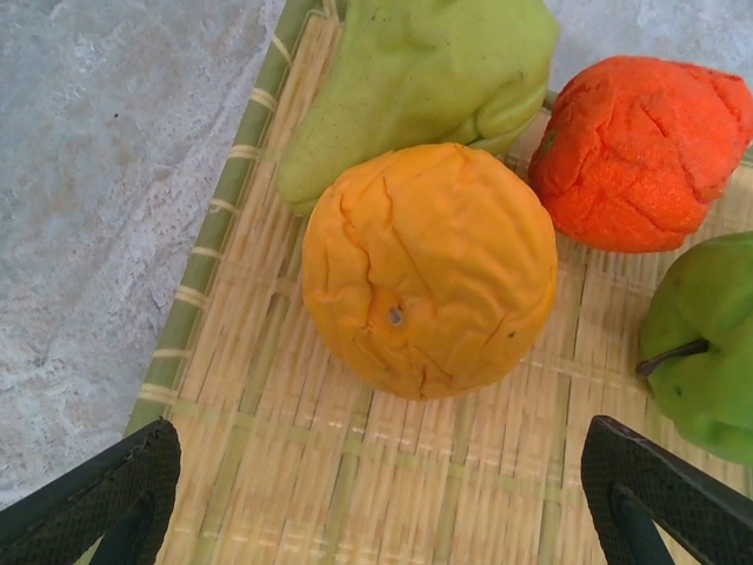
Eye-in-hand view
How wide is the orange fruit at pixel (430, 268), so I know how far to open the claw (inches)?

Something like 2.4 in.

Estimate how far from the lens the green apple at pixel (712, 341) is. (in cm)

Somewhere near 12.3 cm.

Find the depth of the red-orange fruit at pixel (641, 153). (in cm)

The red-orange fruit at pixel (641, 153) sits about 12.3 cm away.

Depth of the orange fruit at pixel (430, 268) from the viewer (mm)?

97 mm.

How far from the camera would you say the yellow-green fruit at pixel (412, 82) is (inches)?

It's about 4.6 in away.

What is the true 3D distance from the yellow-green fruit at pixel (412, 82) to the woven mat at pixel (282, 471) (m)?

Roughly 0.114 m.

